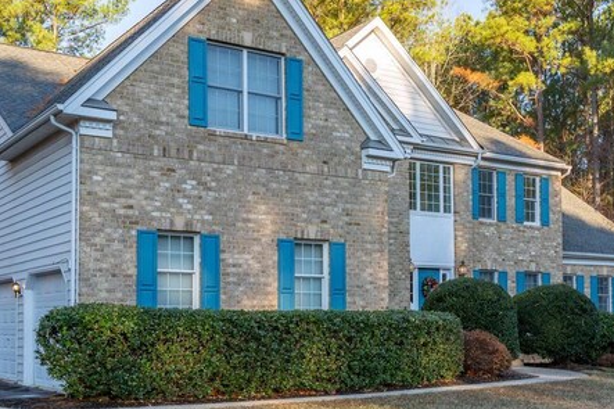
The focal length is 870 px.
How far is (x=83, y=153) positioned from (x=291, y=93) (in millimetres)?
4313

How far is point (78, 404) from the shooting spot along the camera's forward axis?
38.6ft

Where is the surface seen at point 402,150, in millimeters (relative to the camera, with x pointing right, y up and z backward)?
(1948, 1103, -17876)

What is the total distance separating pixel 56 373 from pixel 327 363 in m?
4.31

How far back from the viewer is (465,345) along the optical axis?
53.8 ft

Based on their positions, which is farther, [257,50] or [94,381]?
[257,50]

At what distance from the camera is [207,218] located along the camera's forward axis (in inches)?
593

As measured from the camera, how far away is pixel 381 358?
14.5 metres

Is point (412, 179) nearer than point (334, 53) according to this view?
No

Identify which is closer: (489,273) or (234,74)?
(234,74)

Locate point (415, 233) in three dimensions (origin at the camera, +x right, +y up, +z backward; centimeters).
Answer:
(268, -72, -2179)

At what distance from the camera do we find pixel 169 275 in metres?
14.6

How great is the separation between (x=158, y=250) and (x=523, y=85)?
2676 centimetres

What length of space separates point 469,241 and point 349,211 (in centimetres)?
690

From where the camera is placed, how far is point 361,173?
17.3 metres

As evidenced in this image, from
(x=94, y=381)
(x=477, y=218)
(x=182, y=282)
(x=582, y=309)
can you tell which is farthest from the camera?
(x=477, y=218)

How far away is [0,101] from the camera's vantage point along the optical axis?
57.2ft

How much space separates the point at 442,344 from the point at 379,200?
11.3 feet

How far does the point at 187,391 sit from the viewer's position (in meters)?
12.5

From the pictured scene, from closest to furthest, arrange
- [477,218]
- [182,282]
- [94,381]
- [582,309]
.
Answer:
[94,381] < [182,282] < [582,309] < [477,218]

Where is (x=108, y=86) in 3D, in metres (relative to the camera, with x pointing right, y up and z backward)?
(-3.24, 1.93, -14.18)

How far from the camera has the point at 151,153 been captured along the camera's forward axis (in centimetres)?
1455

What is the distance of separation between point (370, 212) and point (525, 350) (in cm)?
534
